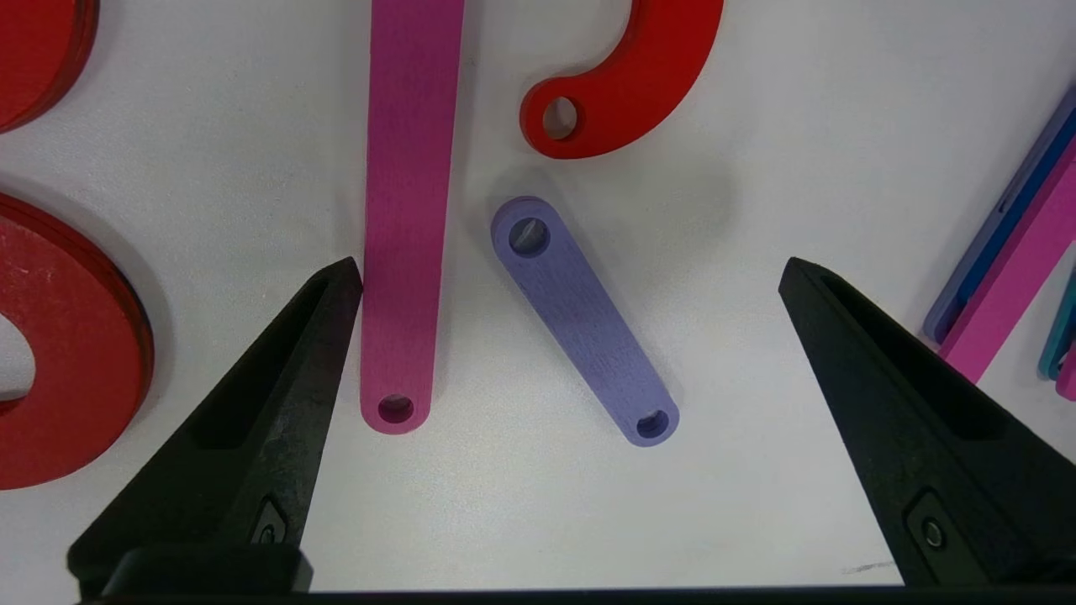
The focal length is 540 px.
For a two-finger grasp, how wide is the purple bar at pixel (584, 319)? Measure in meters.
0.018
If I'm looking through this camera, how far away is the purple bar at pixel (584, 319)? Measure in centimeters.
14.3
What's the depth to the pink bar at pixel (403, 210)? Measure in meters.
0.123
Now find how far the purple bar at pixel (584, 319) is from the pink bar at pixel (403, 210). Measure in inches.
2.1
